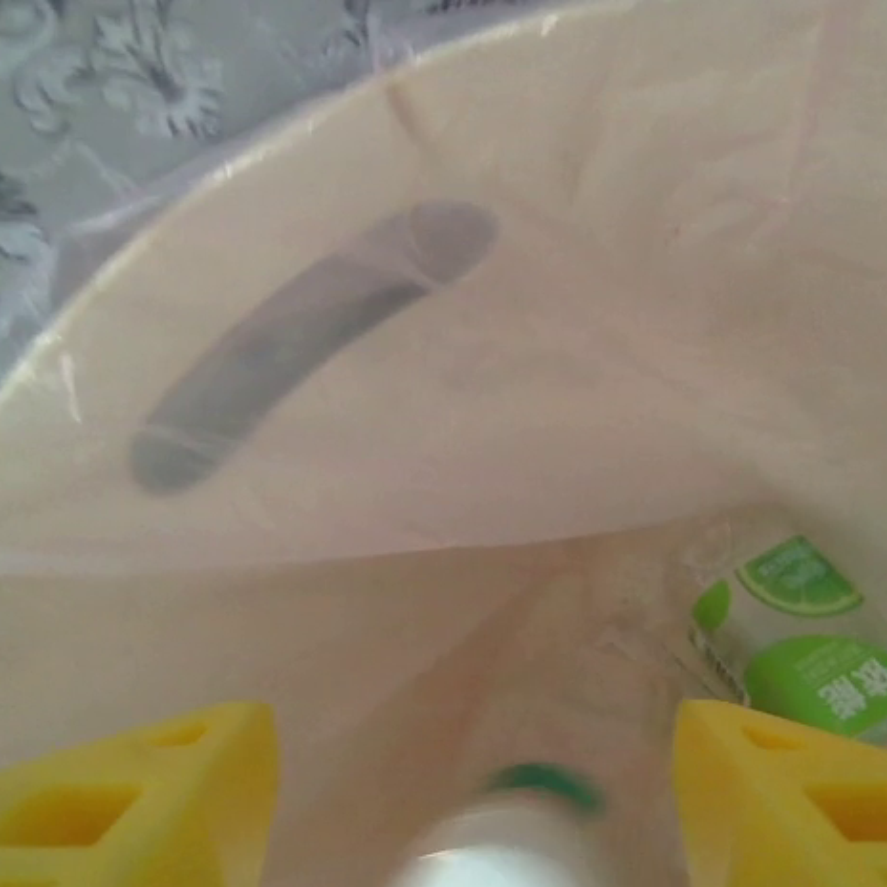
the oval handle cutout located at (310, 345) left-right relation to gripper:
left
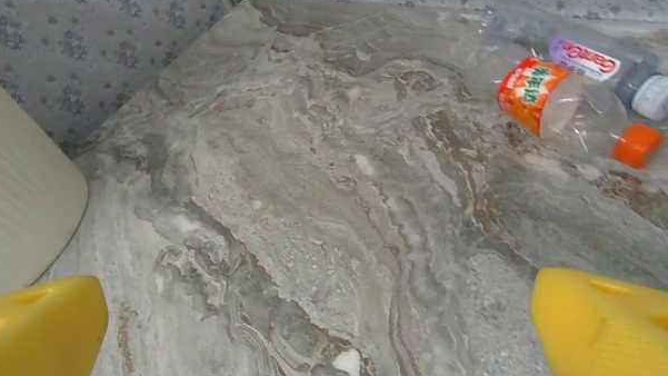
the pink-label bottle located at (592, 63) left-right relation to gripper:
right
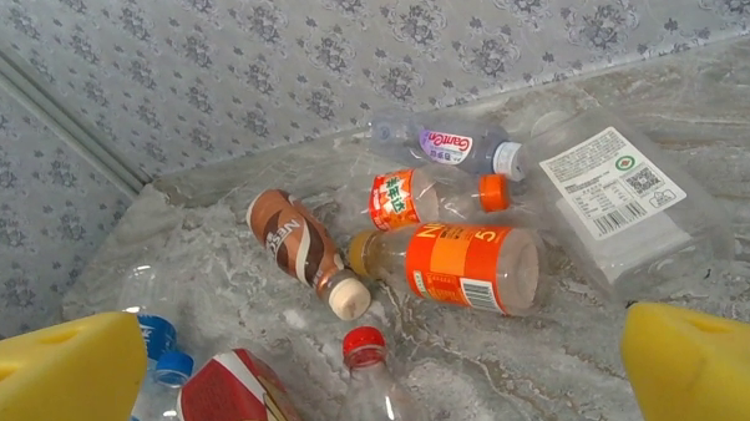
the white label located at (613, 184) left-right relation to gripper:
right
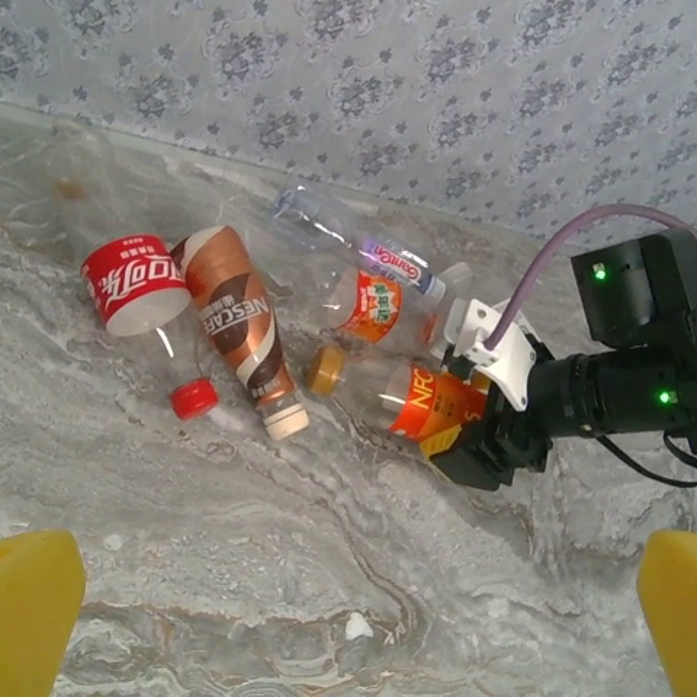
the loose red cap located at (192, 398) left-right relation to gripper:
left
